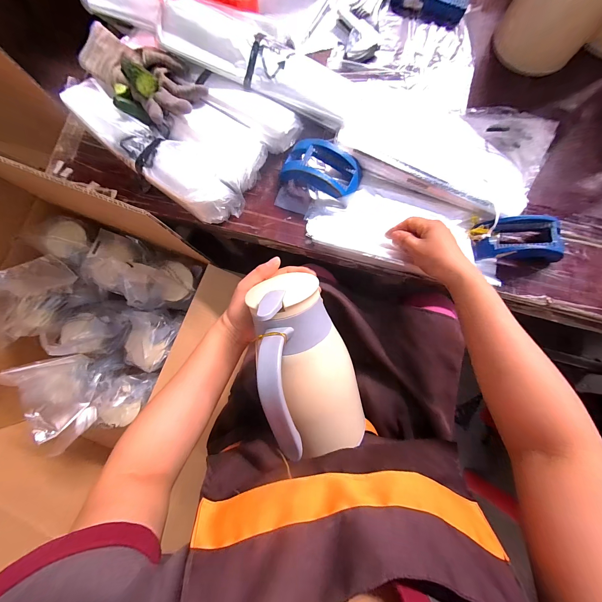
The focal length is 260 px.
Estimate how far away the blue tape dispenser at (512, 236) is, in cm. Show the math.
Endpoints: (472, 245), (564, 244)
Real size: about 14.5 cm
Size in pixels = sqrt((564 - 472)^2 + (245 - 244)^2) = 92 px
Depth = focal length * real size / size in pixels = 260 * 14.5 / 92 = 41.0 cm
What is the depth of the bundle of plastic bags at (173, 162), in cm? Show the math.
Endpoints: (59, 94), (260, 168)
Real size: about 35.3 cm
Size in pixels = sqrt((260 - 59)^2 + (168 - 94)^2) = 214 px
Depth = focal length * real size / size in pixels = 260 * 35.3 / 214 = 42.9 cm
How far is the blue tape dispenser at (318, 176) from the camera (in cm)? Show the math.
Endpoints: (287, 156), (361, 178)
Real size: about 12.8 cm
Size in pixels = sqrt((361 - 287)^2 + (178 - 156)^2) = 77 px
Depth = focal length * real size / size in pixels = 260 * 12.8 / 77 = 43.2 cm
